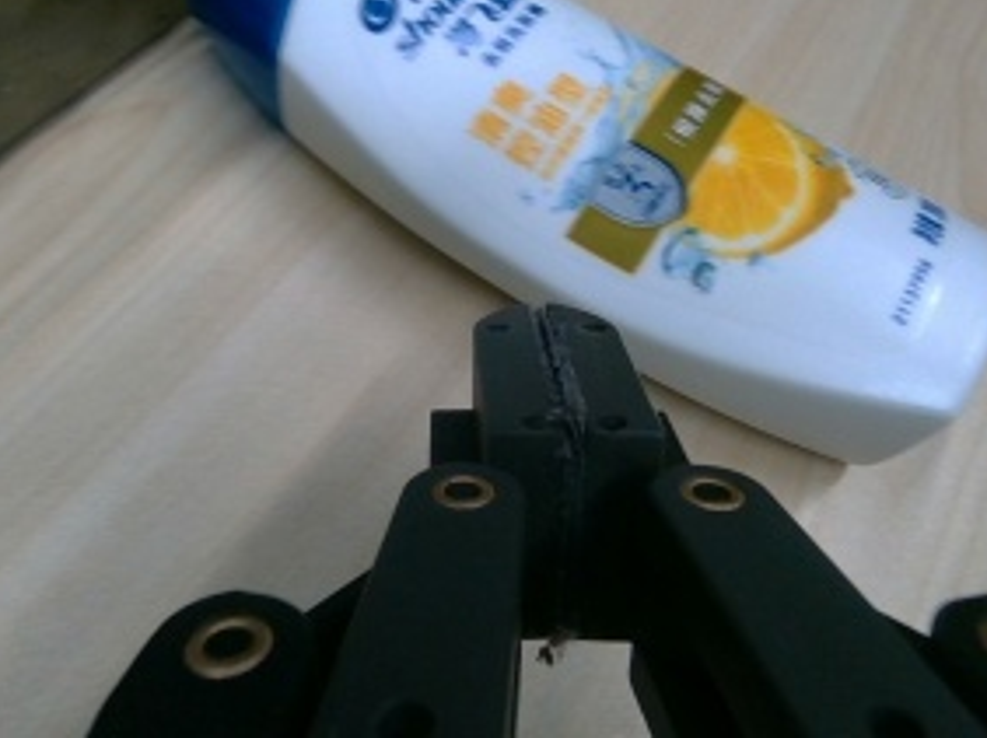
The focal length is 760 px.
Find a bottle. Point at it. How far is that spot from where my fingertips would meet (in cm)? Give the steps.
Where the fingertips would meet: at (537, 369), depth ≈ 11.4 cm
Bottle: at (803, 292), depth ≈ 12.8 cm
Ahead = object depth − fingertip depth = 12.8 − 11.4 = 1.4 cm
Right of the fingertips ≈ 4.6 cm
Down from the fingertips ≈ -1.2 cm
Straight-line distance = √(ahead² + right² + down²) = √(1.4² + 4.6² + (-1.2)²) = 5.0 cm
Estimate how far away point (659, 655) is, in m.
0.072
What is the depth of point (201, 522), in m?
0.125
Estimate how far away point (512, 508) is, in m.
0.068
